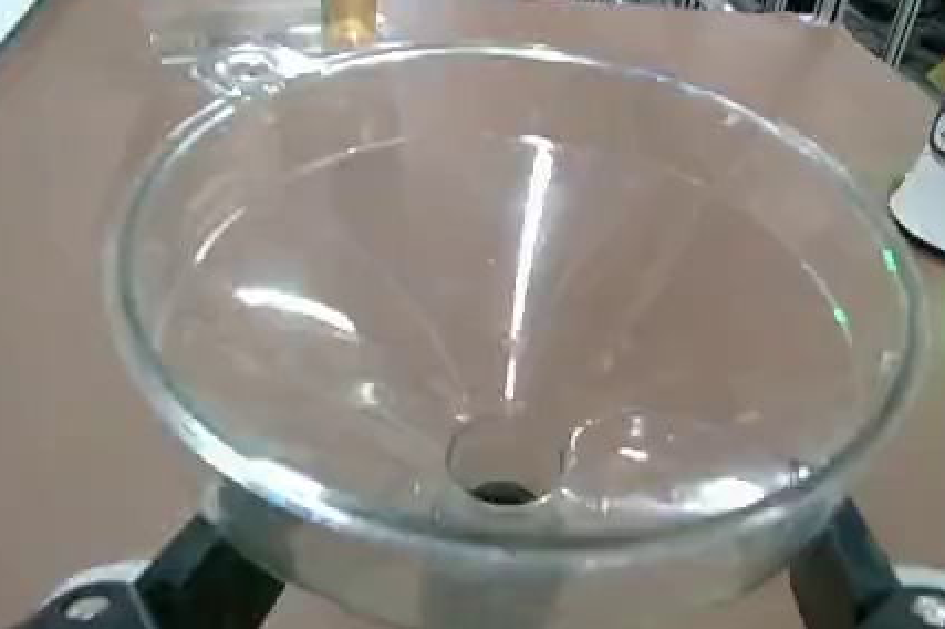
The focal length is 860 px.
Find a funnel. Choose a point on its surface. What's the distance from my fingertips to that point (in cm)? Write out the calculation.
Where the fingertips would meet: at (544, 479), depth ≈ 15.6 cm
Funnel: at (530, 342), depth ≈ 18.1 cm
Forward = object depth - fingertip depth = 18.1 - 15.6 = 2.5 cm
Right of the fingertips ≈ -0.4 cm
Down from the fingertips ≈ -2.1 cm
Straight-line distance = sqrt(forward^2 + right^2 + down^2) = sqrt(2.5^2 + (-0.4)^2 + (-2.1)^2) = 3.3 cm
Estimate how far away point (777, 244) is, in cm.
16.4
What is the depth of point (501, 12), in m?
1.275
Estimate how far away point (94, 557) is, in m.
0.460
